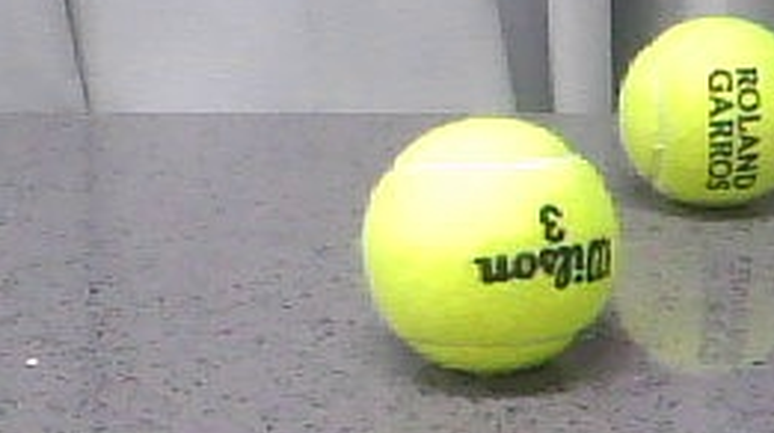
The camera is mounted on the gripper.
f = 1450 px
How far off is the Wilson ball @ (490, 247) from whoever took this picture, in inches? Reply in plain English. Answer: The Wilson ball @ (490, 247) lies at roughly 14.2 in from the camera.
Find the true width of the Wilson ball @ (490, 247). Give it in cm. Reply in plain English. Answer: The span of the Wilson ball @ (490, 247) from edge to edge is 6.7 cm.
